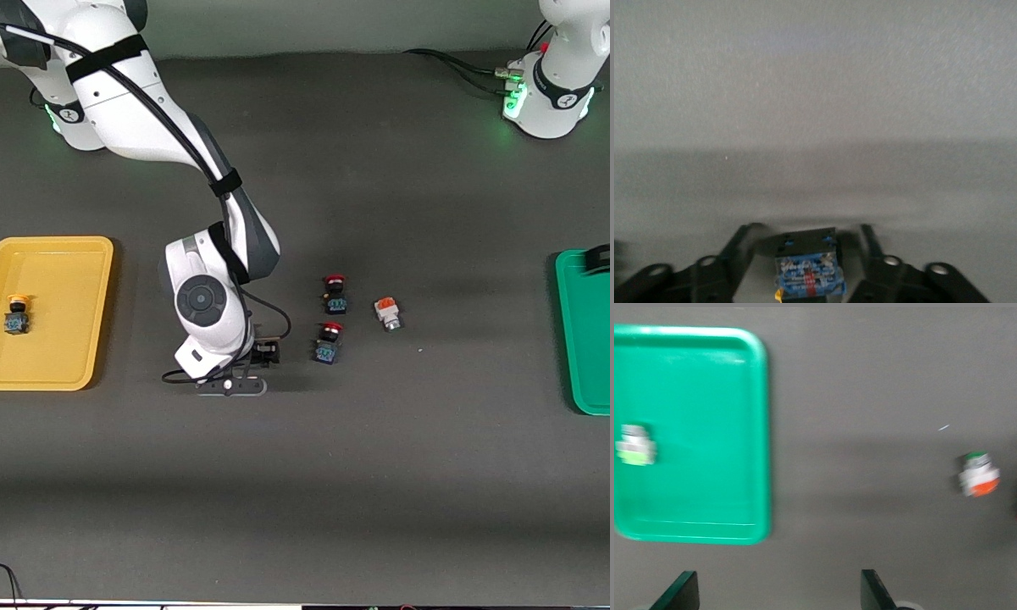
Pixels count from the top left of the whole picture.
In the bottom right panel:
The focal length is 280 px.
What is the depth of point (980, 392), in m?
0.405
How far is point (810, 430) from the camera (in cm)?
43.3
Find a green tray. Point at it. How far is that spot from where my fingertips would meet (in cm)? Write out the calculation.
Where the fingertips would meet: at (781, 588), depth ≈ 16.4 cm
Green tray: at (732, 415), depth ≈ 42.7 cm
Forward = object depth - fingertip depth = 42.7 - 16.4 = 26.3 cm
Right of the fingertips ≈ -9.1 cm
Down from the fingertips ≈ -16.6 cm
Distance = √(forward² + right² + down²) = √(26.3² + (-9.1)² + (-16.6)²) = 32.4 cm
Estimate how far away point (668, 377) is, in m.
0.409
